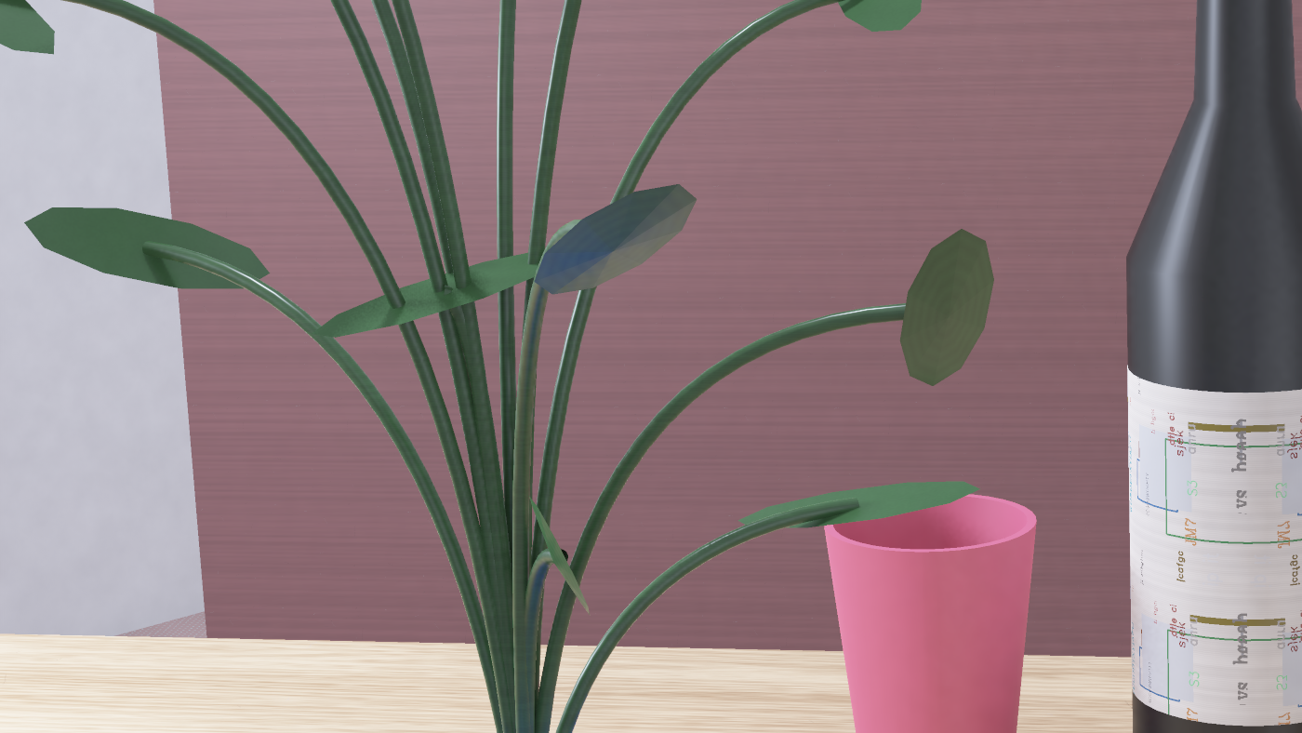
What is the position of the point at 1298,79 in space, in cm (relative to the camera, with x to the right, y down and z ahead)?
(30.5, -13.5, 148.8)

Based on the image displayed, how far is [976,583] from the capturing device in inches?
40.61

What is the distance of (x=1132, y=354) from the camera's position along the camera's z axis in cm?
102.0

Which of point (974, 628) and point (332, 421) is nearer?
point (974, 628)

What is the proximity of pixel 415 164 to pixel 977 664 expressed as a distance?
2.049 ft

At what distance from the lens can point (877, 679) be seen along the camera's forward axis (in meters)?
1.049

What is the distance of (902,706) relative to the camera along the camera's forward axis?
104.7 cm

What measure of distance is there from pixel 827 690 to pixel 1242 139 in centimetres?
30.2

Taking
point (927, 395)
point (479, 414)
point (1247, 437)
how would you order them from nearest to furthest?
point (479, 414)
point (1247, 437)
point (927, 395)

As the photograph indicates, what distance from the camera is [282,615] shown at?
5.451 ft

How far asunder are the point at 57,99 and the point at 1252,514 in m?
3.235

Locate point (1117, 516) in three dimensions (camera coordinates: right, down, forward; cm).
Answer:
(22.9, 7.4, 155.6)

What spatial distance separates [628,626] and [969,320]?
122 millimetres

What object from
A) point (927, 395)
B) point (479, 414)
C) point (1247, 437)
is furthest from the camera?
point (927, 395)

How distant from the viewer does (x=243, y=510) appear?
1652 millimetres

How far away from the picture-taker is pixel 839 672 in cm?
120.9

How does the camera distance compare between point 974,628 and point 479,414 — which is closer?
point 479,414

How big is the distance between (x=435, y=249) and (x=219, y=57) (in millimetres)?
69

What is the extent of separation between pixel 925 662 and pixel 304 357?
65.3 cm

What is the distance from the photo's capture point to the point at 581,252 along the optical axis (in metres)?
0.619

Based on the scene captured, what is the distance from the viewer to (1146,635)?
1033 mm

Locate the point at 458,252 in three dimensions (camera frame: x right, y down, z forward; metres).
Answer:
(-0.046, -0.027, 0.762)

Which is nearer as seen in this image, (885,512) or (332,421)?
(885,512)
